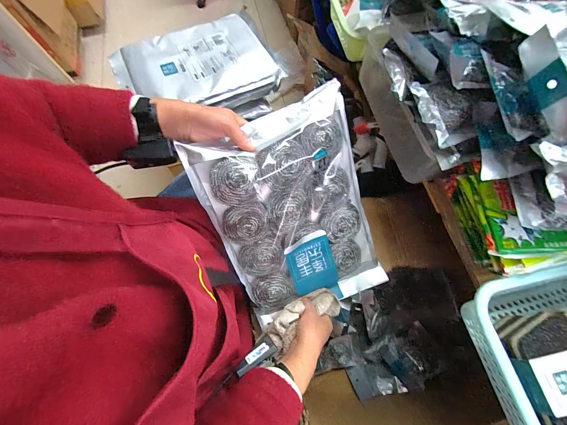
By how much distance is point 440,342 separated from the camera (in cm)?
67.9

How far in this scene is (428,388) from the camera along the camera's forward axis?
637mm

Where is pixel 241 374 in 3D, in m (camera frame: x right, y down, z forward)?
(-0.061, 0.235, 0.360)

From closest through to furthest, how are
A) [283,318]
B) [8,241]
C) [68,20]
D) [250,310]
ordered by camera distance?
[8,241] < [283,318] < [250,310] < [68,20]

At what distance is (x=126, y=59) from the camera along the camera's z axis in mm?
657

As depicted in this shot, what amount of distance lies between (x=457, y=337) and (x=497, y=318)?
350 millimetres

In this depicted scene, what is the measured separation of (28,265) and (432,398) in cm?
82.9

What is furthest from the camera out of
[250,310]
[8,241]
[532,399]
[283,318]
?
[250,310]

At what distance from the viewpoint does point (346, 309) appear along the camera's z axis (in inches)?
28.78

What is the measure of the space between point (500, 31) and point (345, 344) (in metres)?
0.776

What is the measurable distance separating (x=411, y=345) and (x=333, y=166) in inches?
23.47

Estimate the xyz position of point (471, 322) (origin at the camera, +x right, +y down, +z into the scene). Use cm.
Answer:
(27.9, 16.4, 36.9)

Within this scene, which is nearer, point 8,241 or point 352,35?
point 8,241

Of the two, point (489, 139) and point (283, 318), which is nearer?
point (489, 139)

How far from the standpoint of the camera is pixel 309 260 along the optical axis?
0.480 meters

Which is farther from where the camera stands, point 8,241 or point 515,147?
point 515,147

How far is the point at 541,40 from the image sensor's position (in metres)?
0.270

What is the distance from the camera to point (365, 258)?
1.750ft

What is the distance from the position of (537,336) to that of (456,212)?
0.615 feet

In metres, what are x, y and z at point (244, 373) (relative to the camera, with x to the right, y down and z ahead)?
(-0.056, 0.234, 0.361)

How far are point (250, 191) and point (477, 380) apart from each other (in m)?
0.719

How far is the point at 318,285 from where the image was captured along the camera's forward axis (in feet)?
1.645

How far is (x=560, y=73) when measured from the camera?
266 millimetres
